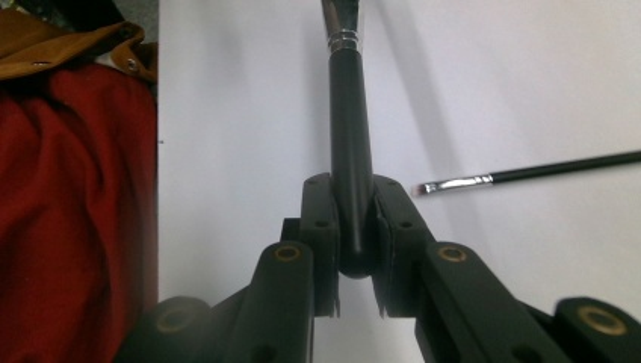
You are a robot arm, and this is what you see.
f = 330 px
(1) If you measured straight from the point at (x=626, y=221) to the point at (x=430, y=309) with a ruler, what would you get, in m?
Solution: 0.146
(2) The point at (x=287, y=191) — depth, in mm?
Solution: 177
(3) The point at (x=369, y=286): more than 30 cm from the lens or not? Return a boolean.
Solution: False
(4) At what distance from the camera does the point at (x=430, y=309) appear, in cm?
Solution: 6.3
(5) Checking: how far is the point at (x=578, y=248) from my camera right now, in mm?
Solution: 148
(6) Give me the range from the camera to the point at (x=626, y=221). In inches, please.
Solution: 5.8
